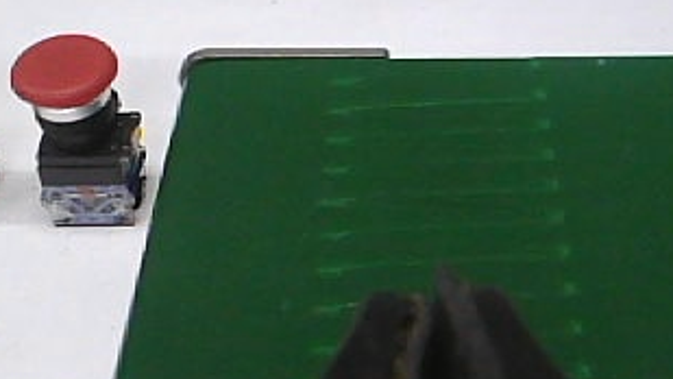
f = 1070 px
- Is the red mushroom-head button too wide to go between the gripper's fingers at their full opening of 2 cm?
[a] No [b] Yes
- b
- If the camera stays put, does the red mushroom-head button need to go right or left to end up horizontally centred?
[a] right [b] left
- a
